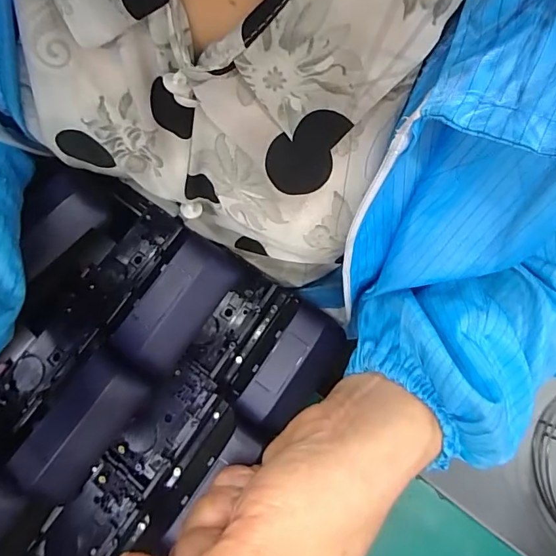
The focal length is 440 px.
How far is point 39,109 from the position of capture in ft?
0.691

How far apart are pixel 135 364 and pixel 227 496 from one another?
8.5 cm

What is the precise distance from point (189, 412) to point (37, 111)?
21.9 cm

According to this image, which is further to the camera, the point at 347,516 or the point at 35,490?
the point at 35,490

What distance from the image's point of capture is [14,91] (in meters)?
0.211

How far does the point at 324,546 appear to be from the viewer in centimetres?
19.2

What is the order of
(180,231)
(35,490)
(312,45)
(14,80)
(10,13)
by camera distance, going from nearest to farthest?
(312,45)
(10,13)
(14,80)
(35,490)
(180,231)

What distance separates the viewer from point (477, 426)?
0.666 feet

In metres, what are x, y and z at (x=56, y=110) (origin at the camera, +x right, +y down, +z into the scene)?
(-0.108, -0.082, 0.207)

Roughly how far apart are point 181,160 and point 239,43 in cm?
7.9

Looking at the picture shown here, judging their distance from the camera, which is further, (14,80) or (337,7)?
(14,80)

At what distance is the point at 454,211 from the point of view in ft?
0.666

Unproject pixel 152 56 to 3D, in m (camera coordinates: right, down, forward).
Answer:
(-0.055, -0.098, 0.183)

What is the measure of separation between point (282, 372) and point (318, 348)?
2.7 cm

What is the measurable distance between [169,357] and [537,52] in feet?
0.756

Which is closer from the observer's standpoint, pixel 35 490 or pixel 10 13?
pixel 10 13

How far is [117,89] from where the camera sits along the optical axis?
200 mm

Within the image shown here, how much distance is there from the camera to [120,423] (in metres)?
0.268

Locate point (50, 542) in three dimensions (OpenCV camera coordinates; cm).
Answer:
(-15.1, 17.3, 32.8)

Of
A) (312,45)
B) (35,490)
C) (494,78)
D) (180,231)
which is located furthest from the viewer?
(180,231)

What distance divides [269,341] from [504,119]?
9.48 inches

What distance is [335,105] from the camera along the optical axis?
0.179 metres

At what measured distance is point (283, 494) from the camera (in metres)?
0.197
